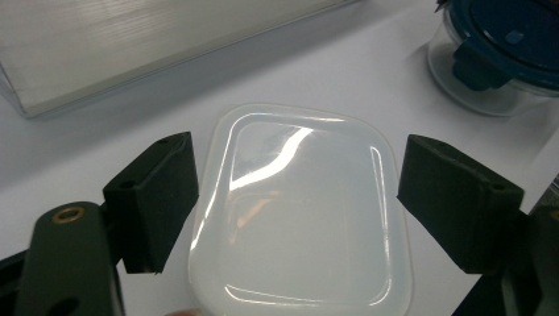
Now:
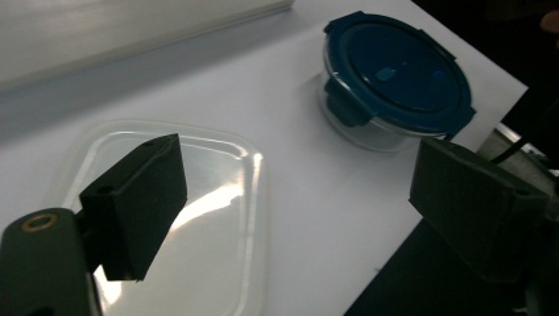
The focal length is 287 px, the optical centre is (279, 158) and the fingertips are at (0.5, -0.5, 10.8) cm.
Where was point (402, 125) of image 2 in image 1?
[544, 85]
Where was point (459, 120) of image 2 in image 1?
out of view
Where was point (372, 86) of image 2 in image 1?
[504, 49]
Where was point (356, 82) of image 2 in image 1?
[488, 47]
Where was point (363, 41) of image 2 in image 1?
[484, 7]
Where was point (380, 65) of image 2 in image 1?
[506, 29]
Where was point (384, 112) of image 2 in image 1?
[522, 74]
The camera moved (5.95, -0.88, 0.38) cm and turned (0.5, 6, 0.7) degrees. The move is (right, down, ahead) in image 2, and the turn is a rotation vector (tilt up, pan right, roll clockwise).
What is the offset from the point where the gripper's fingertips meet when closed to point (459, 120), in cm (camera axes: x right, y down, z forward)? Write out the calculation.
Same point in image 1: out of view, so can't triangulate
Depth ≈ 24.9 cm
Right of the camera = (x - centre x) * depth / focal length = (459 - 279) * 24.9 / 287 = 15.6 cm
Down from the camera = (y - centre y) * depth / focal length = (120 - 158) * 24.9 / 287 = -3.3 cm
From the fingertips = (right, down, depth) - fingertips = (15.6, -3.3, 24.9) - (0.5, -0.5, 10.8) = (15.1, -2.8, 14.1) cm
Would closing now pinch that exact spot? no
